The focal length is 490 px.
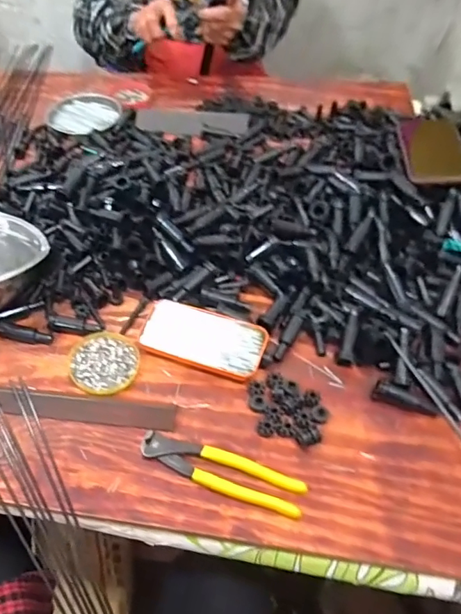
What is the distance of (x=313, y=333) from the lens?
24.42 inches

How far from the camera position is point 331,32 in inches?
76.66

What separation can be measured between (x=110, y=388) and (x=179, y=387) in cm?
7.9

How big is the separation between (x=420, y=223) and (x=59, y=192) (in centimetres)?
49.9

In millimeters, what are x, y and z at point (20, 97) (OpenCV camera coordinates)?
(-431, -413, 987)

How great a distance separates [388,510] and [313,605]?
75.2cm

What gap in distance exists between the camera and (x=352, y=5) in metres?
1.861

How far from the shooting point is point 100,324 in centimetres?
59.9

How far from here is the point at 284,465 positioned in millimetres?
504

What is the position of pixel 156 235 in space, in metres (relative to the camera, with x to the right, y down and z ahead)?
(-0.108, -0.092, 0.679)

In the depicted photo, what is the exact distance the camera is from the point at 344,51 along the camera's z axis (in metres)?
1.986

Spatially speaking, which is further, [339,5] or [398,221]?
[339,5]

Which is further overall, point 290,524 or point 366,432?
point 366,432

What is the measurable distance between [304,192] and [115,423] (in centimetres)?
44.7

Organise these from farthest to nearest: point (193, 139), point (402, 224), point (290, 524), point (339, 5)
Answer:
point (339, 5) > point (193, 139) > point (402, 224) > point (290, 524)

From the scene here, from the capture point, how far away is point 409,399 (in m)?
0.561

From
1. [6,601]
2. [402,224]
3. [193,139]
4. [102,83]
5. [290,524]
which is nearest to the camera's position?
[290,524]

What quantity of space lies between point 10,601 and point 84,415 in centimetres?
26.1

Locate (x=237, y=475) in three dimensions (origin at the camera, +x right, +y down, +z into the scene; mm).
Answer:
(4, 173, 483)

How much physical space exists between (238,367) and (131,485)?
7.15 inches

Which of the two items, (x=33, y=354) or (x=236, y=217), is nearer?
(x=33, y=354)

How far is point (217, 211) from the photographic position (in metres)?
0.700

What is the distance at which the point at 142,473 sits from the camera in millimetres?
476
